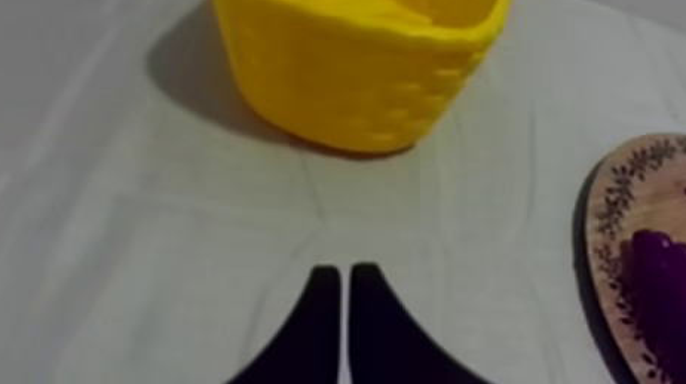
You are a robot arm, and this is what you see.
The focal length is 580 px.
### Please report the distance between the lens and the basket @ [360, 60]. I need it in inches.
12.2

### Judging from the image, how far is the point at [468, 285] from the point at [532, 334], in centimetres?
4.9

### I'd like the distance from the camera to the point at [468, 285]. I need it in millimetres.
334

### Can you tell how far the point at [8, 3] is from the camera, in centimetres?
45.6

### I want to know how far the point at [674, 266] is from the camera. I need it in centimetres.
31.3

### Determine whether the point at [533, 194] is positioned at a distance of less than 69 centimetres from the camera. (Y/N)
Y

